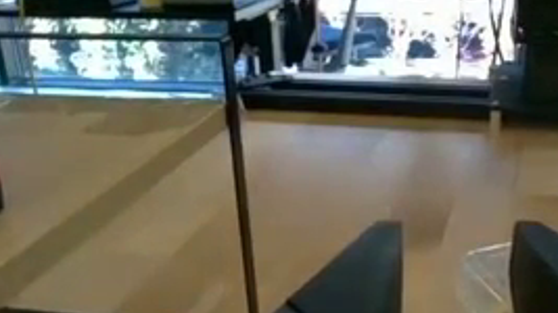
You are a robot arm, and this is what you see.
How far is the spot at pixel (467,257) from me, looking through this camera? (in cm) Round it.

The camera is 45 centimeters from the spot at pixel (467,257).

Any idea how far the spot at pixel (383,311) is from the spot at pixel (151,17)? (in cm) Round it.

~226 centimeters

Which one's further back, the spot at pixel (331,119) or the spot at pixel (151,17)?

The spot at pixel (151,17) is further away.

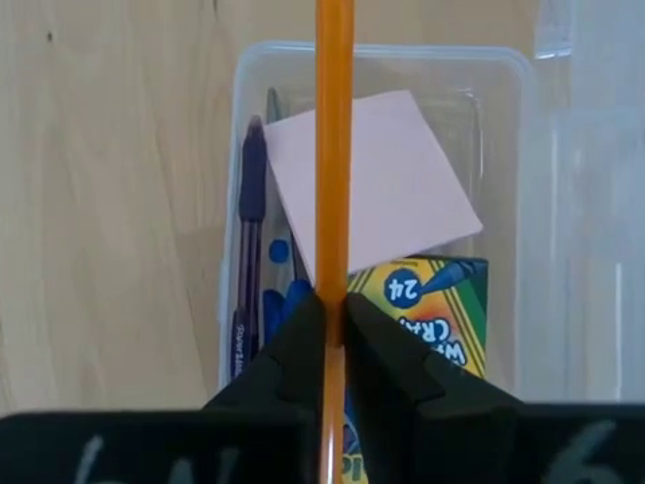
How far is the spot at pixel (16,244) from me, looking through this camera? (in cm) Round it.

The camera is 21 centimeters from the spot at pixel (16,244).

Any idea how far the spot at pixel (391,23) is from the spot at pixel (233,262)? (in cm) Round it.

~14 centimeters

